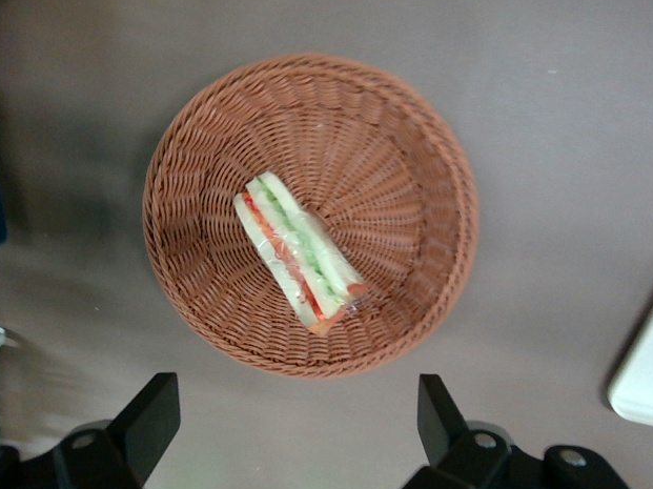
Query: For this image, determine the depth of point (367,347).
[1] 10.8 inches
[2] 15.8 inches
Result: [2]
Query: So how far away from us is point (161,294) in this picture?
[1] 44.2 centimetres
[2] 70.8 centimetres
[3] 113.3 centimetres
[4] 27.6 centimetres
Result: [1]
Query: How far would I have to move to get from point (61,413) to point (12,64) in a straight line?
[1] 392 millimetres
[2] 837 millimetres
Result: [1]
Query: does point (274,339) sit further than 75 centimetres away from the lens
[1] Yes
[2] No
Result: [2]
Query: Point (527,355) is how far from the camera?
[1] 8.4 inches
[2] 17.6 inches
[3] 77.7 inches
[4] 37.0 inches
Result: [2]
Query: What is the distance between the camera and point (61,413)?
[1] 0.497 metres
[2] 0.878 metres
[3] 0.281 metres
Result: [1]
